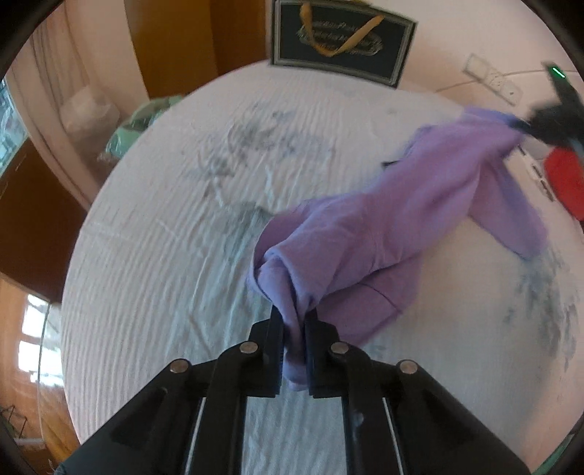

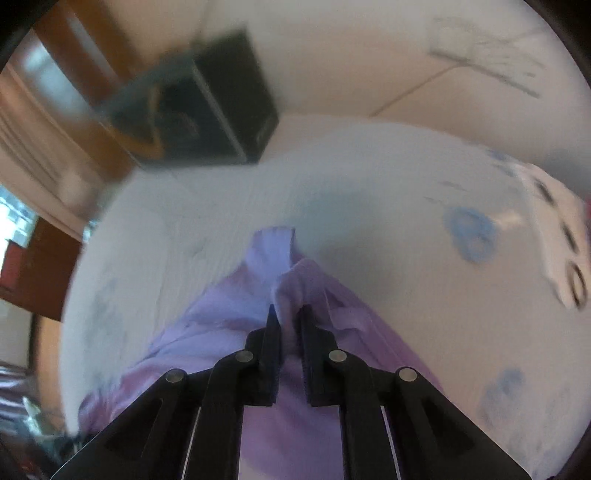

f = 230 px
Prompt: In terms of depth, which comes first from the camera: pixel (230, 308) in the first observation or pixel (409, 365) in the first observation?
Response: pixel (409, 365) in the first observation

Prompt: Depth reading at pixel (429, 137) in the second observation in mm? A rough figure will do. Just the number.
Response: 237

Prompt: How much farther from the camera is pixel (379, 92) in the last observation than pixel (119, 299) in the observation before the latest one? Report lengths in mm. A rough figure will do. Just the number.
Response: 126

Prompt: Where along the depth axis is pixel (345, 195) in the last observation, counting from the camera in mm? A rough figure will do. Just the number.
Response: 228

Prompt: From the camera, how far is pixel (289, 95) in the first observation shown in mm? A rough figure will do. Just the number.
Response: 297

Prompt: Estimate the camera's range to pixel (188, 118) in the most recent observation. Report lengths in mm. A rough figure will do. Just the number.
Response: 225

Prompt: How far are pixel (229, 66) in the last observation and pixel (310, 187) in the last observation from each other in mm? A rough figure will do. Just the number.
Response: 172

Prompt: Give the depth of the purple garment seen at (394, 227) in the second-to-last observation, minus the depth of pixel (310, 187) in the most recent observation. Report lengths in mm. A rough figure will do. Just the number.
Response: -77

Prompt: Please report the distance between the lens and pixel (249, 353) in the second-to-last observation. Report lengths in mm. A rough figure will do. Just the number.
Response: 76

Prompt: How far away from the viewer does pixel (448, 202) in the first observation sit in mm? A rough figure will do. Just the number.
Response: 172

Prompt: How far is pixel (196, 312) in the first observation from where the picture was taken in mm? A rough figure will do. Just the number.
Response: 155

